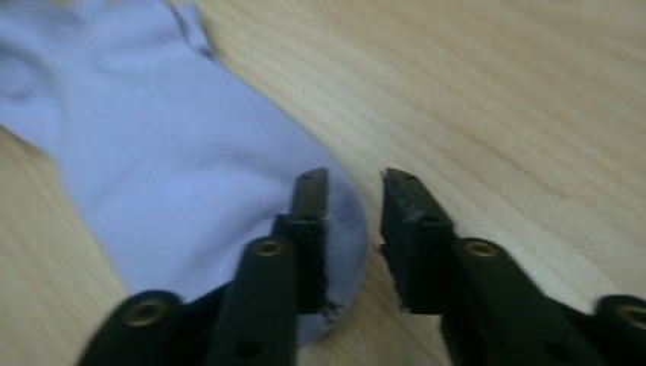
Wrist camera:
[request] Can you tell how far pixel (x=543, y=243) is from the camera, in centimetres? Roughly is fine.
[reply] 13 cm
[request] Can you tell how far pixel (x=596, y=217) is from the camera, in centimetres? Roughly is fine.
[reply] 13 cm
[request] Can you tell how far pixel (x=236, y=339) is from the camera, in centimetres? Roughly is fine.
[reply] 5 cm
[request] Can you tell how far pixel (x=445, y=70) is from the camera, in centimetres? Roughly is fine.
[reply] 15 cm
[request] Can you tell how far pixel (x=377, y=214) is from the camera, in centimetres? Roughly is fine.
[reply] 13 cm
